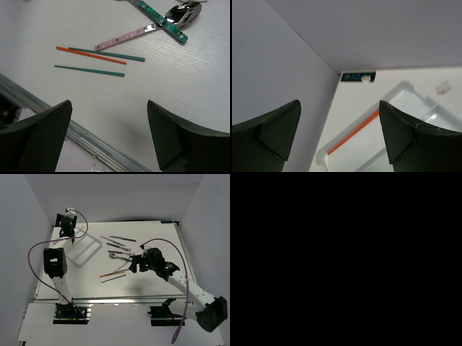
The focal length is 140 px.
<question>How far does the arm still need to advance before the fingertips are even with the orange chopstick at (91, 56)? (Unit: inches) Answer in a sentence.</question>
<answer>Moving straight along its axis, the tool tip reaches the level of the orange chopstick at (91, 56) after 7.0 inches.</answer>
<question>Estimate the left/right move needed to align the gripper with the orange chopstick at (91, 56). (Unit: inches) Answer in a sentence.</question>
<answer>Measured sideways from the fingers, the position of the orange chopstick at (91, 56) is 1.9 inches left.</answer>
